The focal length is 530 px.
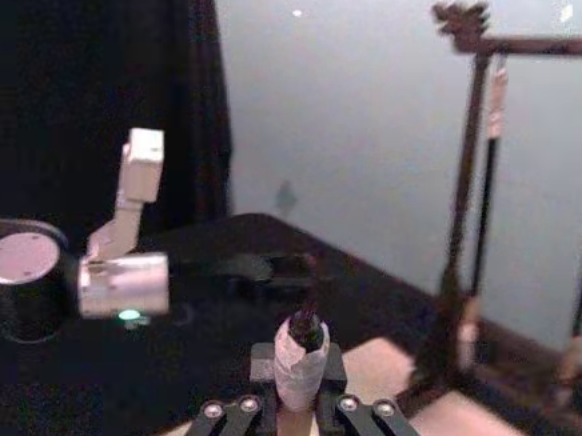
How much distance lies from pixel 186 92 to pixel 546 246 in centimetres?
73.3

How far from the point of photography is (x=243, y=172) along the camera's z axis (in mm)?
1090

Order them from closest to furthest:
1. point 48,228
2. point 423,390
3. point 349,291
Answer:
point 48,228 → point 423,390 → point 349,291

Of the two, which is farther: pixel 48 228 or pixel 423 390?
pixel 423 390

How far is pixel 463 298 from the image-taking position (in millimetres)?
465

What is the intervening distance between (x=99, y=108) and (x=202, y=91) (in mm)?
206

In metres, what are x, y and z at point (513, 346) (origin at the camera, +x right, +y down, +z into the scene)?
(0.183, 0.105, 0.444)

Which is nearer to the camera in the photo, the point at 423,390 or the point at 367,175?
the point at 423,390

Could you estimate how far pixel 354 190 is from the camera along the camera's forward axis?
815 millimetres

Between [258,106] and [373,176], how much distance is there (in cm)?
31.4

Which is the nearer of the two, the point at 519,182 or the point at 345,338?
the point at 519,182

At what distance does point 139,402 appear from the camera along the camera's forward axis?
52.8 centimetres

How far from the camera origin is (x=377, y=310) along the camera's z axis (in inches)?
27.13

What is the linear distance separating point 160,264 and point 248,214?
585 mm

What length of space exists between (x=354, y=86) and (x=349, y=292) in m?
0.30

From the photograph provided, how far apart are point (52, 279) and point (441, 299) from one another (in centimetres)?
33.8

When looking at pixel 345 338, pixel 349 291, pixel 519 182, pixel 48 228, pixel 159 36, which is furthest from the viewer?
pixel 159 36

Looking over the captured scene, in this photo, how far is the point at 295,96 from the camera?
88.1 centimetres

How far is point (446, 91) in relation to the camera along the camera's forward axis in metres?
0.63

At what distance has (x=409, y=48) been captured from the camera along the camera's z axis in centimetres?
66.4

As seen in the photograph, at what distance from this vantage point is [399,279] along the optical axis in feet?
2.53

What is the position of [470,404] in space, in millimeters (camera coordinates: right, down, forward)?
(173, 180, 521)

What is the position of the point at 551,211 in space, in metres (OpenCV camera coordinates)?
(0.275, -0.007, 0.563)
